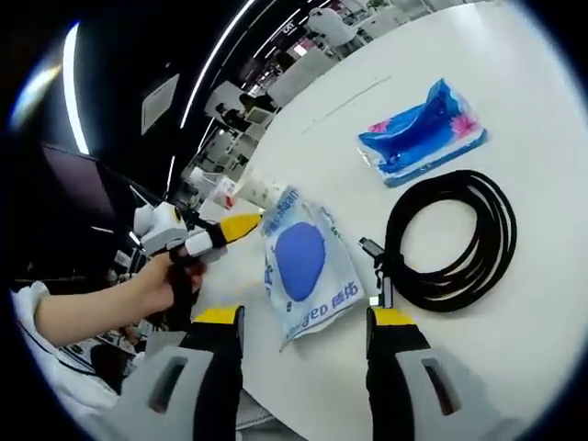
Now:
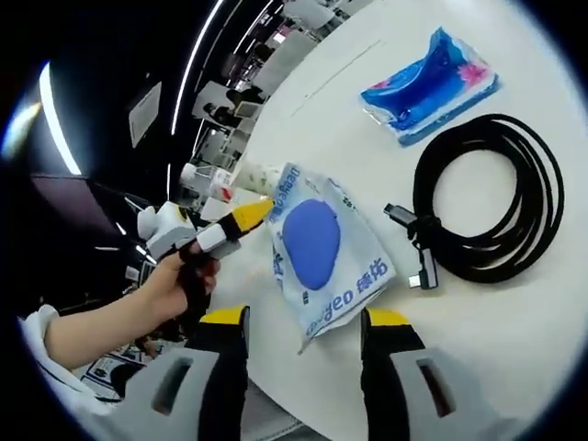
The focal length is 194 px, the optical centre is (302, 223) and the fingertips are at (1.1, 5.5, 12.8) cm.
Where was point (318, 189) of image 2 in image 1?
[311, 215]
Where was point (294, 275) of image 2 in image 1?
[281, 285]
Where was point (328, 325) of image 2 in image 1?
[305, 331]
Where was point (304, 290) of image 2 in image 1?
[289, 300]
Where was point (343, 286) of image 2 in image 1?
[321, 300]
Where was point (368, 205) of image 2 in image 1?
[351, 235]
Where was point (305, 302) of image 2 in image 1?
[288, 310]
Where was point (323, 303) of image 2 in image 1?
[303, 312]
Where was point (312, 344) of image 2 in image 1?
[290, 345]
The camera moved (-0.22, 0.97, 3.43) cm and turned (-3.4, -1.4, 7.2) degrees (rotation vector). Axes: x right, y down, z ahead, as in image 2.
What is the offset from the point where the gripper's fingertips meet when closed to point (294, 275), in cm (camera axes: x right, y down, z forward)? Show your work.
Same point in image 1: (281, 285)
Lens distortion: small
Without the rotation = (281, 285) rotated by (3.4, 1.4, -7.2) degrees = (293, 274)
Disparity in x = 293 - 294 = -1 px, too small to triangulate
Estimated depth ≈ 20.9 cm
Right of the camera = (x - centre x) × depth / focal length = (294 - 302) × 20.9 / 194 = -0.9 cm
Down from the camera = (y - centre y) × depth / focal length = (275 - 223) × 20.9 / 194 = 5.6 cm
From the fingertips = (right, down, depth) - fingertips = (-0.9, 5.6, 20.9) - (1.1, 5.5, 12.8) = (-2.0, 0.1, 8.1) cm
Between the fingers? no
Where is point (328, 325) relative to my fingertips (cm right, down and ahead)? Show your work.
Same point in image 1: (305, 331)
Lens distortion: too large to triangulate
Estimated depth ≈ 12.8 cm
Right of the camera ≈ 1.9 cm
Down from the camera ≈ 7.6 cm
From the fingertips = (right, down, depth) - fingertips = (1.9, 7.6, 12.8) - (1.1, 5.5, 12.8) = (0.8, 2.1, 0.0) cm
Between the fingers? no
